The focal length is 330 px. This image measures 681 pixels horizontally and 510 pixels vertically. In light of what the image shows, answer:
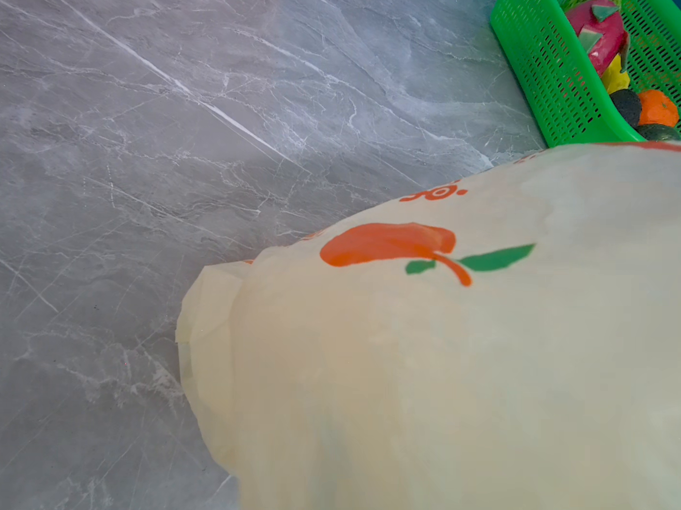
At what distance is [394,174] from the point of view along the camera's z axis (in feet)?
1.21

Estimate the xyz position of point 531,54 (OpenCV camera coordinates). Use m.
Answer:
(0.262, -0.259, 0.458)

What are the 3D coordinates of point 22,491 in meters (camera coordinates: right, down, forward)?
(-0.198, 0.138, 0.195)

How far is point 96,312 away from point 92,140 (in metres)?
0.15

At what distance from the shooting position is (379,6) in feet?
1.55

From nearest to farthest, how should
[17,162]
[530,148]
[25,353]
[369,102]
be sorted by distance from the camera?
1. [25,353]
2. [17,162]
3. [369,102]
4. [530,148]

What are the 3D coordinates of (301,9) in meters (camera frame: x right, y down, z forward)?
(-0.053, -0.304, 0.423)

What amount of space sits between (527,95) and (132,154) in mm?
511

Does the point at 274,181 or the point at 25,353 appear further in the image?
the point at 274,181

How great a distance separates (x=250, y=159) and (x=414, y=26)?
335mm

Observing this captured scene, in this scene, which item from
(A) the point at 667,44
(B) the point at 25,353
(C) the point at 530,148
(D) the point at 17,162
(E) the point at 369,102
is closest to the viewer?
(B) the point at 25,353

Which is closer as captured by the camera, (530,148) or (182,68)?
(182,68)

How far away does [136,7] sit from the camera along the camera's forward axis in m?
0.35

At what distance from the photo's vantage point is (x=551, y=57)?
1.403 feet

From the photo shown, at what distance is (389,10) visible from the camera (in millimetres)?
474

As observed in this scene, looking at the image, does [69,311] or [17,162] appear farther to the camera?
[17,162]

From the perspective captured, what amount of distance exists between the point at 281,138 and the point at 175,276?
171mm

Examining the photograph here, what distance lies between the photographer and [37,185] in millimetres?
257

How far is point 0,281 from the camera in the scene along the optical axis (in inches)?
8.96

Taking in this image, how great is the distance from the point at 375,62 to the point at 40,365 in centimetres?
45.0

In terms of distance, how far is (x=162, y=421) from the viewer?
228 mm

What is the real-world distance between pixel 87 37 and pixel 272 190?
0.798ft

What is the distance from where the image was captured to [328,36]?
0.42 metres
